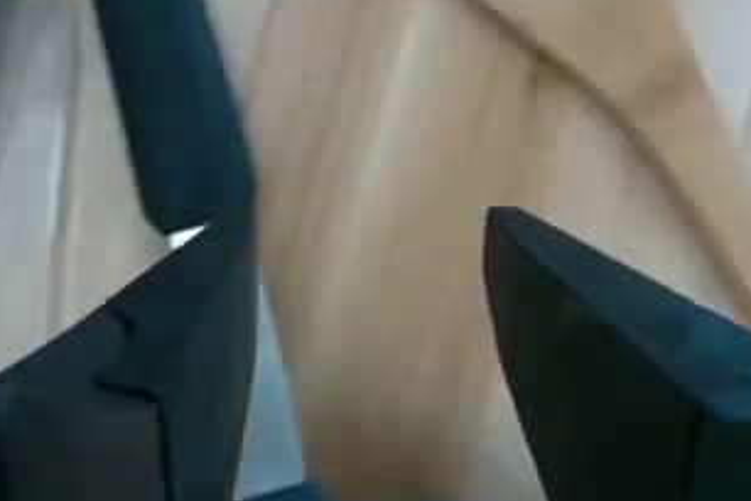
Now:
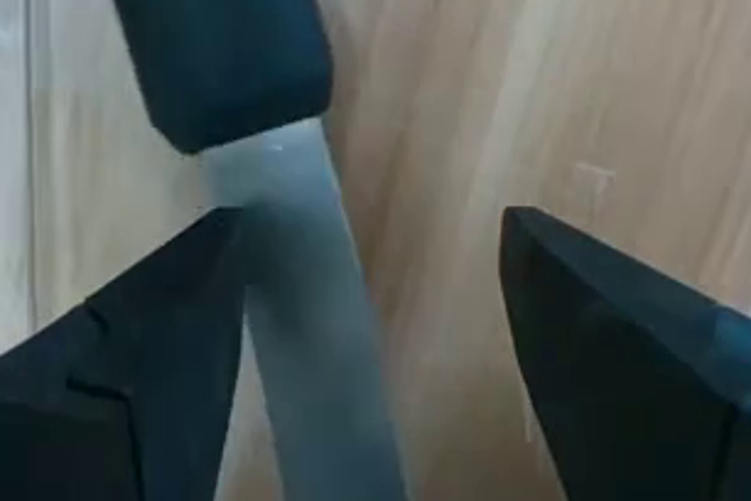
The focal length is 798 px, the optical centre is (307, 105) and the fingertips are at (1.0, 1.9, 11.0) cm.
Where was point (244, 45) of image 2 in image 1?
[202, 162]
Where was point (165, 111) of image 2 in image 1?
[153, 202]
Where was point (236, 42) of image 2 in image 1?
[197, 161]
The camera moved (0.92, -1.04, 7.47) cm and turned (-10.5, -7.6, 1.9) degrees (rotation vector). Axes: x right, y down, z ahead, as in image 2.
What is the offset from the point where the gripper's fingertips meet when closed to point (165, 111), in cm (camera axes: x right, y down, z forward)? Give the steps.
In image 1: (153, 202)
Lens distortion: small
Without the rotation = (153, 202) rotated by (10.5, 7.6, -1.9) degrees = (262, 58)
Parallax in x = 262 - 165 = 97 px
Pixels from centre = 262 - 307 = -45 px
Depth = (focal length * move right - pixels from centre * move ahead) / parallax = (798 * 0.92 - (-45) * 7.47) / 97 = (734.16 - (-336.15)) / 97 = 1070.31 / 97 = 11.0 cm
Right of the camera = (x - centre x) * depth / focal length = (165 - 307) * 11.0 / 798 = -2.0 cm
Down from the camera = (y - centre y) * depth / focal length = (111 - 105) * 11.0 / 798 = 0.1 cm
Offset = (right, down, depth) - fingertips = (-2.0, 0.1, 11.0) - (1.0, 1.9, 11.0) = (-3.0, -1.8, 0.0) cm
Between the fingers? maybe
